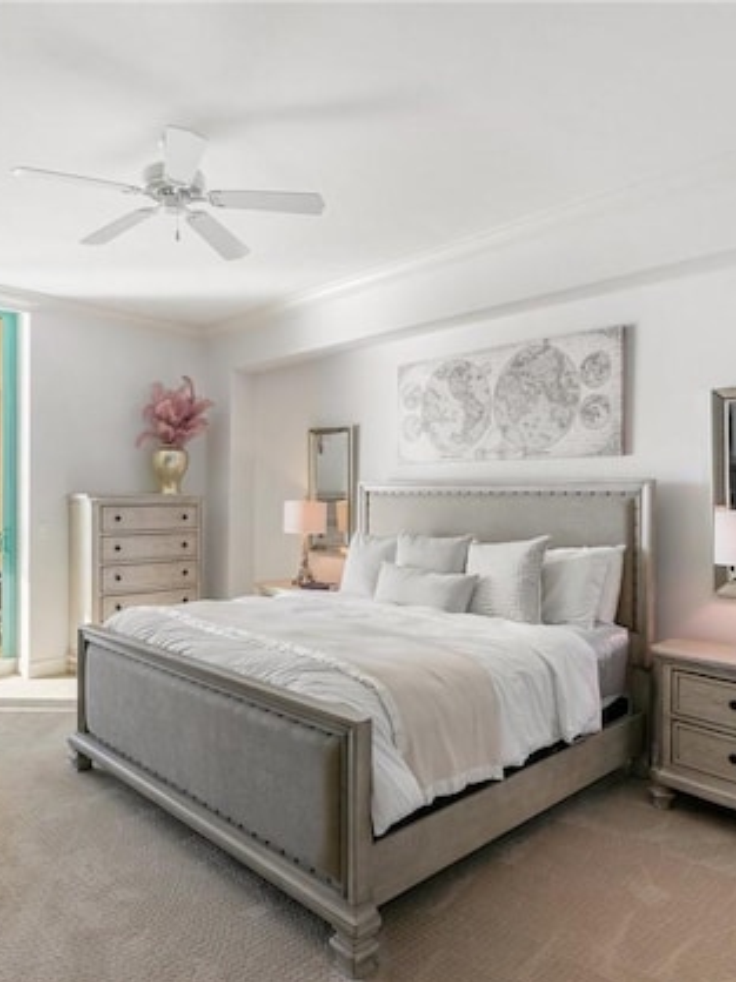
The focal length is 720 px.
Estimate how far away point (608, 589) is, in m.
3.498
